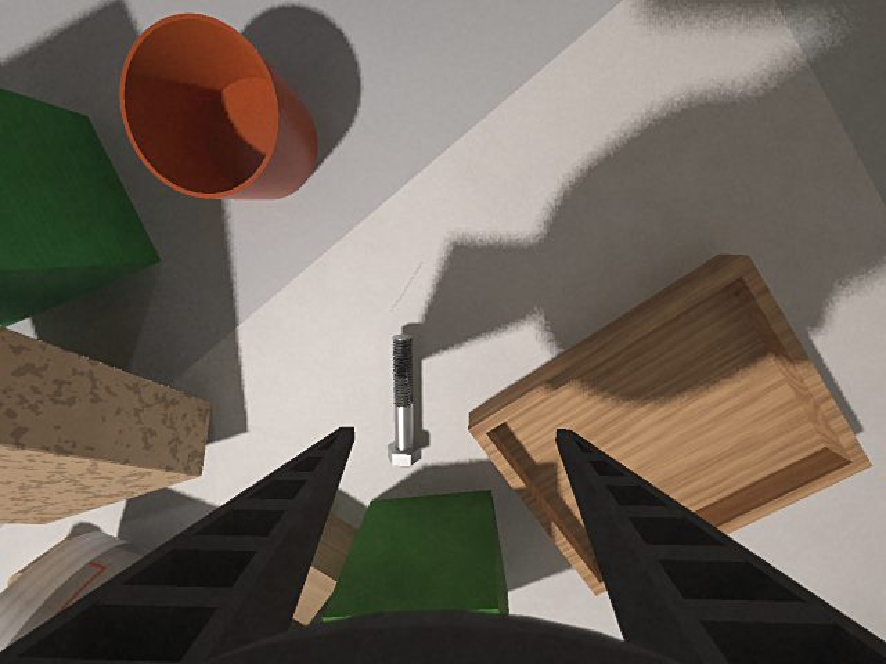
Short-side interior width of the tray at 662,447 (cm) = 8.0
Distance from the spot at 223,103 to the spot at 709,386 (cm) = 20.5
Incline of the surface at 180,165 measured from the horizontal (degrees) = 85
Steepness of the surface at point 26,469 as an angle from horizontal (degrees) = 47
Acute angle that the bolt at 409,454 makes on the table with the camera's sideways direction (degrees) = 90
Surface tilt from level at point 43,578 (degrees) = 80
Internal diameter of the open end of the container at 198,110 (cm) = 4.5
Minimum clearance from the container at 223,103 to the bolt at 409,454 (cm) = 6.5
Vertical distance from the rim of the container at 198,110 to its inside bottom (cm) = 3.0
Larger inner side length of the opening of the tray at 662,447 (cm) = 10.0
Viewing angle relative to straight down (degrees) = 14
